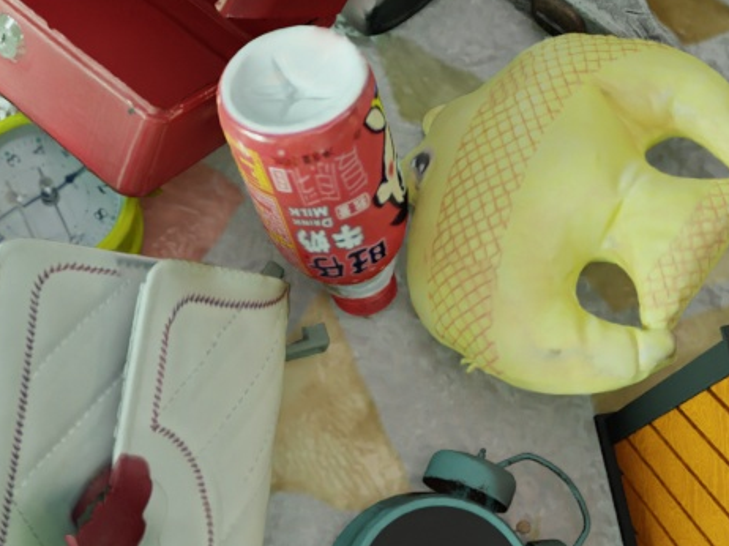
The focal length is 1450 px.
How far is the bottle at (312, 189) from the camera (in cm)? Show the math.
Opposite edges: (272, 30), (367, 317)
True size ≈ 12.1 cm
Size in the image = √((367 − 272)² + (317 − 30)²) = 302 px
Distance from the camera = focal length × true size ÷ size in the image = 1450 × 12.1 ÷ 302 = 58.1 cm
